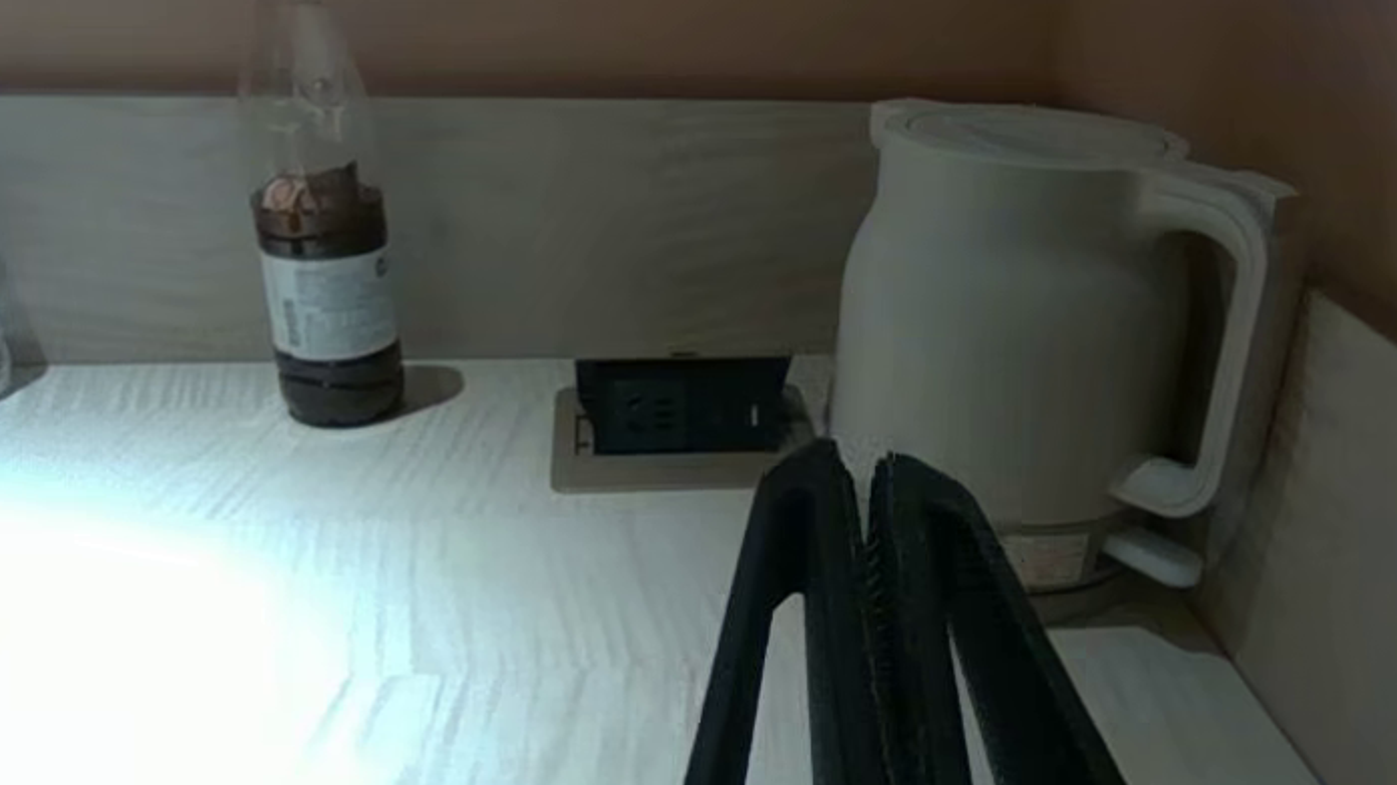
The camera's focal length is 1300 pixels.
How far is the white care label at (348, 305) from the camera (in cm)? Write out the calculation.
Real span: about 6.1 cm
Edge pixels: (268, 307), (393, 305)
Span in pixels = sqrt((393 - 268)^2 + (307 - 305)^2) = 125 px
Distance = focal length * real span / span in pixels = 1300 * 6.1 / 125 = 63.4 cm
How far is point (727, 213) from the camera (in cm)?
74.6
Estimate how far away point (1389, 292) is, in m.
0.434
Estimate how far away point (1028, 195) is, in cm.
45.8
